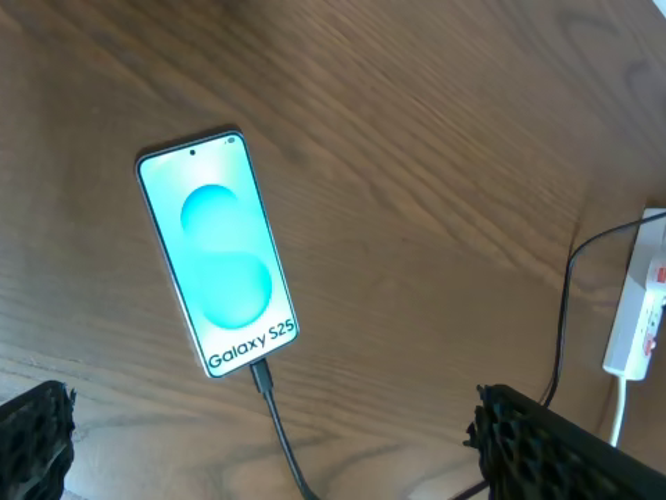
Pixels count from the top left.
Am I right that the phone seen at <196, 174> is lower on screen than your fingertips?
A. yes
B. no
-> B.
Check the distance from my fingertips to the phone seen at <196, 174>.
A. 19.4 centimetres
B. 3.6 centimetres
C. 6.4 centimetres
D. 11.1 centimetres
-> A.
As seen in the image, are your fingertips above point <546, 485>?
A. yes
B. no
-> A.
